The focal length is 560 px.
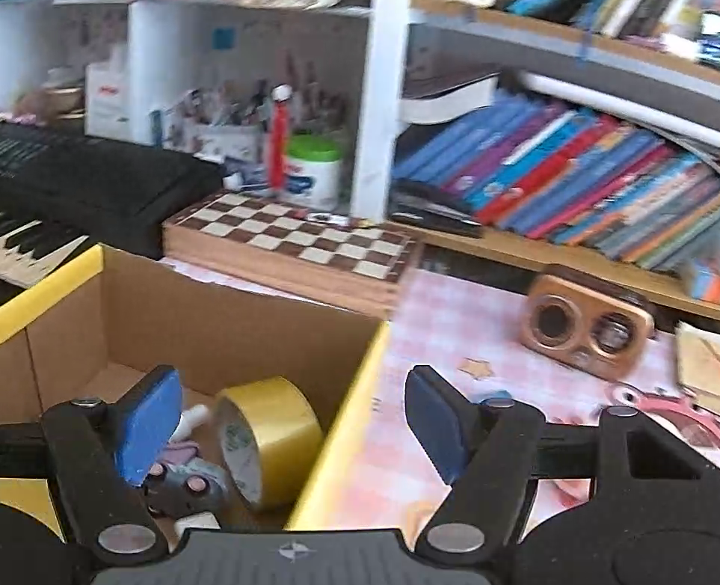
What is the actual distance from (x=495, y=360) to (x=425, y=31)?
0.571 meters

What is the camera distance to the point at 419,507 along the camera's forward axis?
0.387 meters

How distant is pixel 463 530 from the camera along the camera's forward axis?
6.2cm

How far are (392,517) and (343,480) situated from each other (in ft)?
0.160

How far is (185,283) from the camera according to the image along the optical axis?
1.330ft

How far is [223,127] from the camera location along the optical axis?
2.849 feet

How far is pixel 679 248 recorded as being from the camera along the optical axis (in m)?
0.698

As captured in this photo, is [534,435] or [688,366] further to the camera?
[688,366]

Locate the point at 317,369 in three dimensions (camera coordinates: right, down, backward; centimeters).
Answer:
(-3.0, 5.6, -40.4)

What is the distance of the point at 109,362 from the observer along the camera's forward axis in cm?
46.4

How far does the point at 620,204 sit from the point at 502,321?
25.4 cm

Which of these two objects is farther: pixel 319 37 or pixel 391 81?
pixel 319 37

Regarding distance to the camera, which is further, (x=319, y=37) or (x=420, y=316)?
(x=319, y=37)

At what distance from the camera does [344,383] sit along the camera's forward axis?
40.1 centimetres

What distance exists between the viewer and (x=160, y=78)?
0.850 metres

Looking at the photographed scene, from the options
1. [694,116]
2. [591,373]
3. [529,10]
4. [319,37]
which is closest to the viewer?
[591,373]

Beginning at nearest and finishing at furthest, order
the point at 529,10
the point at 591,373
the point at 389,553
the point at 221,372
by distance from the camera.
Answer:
the point at 389,553 → the point at 221,372 → the point at 591,373 → the point at 529,10

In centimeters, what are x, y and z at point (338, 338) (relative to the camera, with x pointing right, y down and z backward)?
(-1.5, 3.2, -38.9)

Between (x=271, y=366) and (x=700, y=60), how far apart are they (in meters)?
0.604

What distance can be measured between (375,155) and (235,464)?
17.14 inches

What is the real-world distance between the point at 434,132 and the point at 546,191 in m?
0.175

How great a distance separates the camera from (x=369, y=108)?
25.72 inches

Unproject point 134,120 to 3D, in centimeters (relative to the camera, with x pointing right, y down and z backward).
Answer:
(-36.8, -28.2, -83.4)
